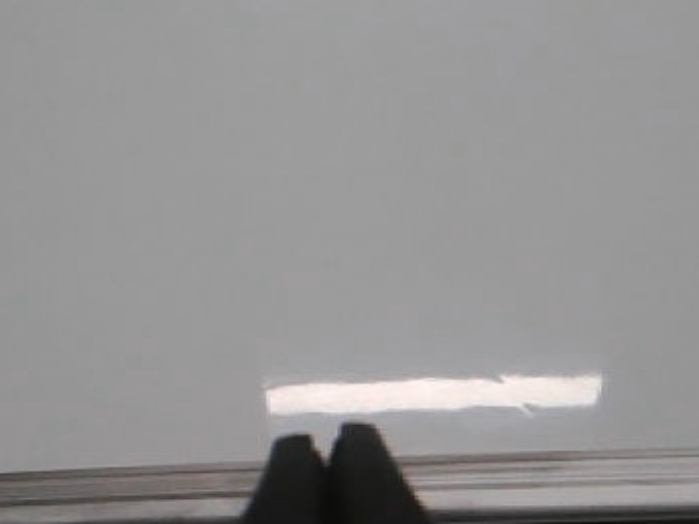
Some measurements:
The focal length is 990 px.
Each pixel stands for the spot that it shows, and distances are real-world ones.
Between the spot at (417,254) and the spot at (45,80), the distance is 143 mm.
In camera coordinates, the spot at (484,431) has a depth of 321 mm.
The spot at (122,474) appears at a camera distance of 324 mm.
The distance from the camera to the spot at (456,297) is 327 mm.
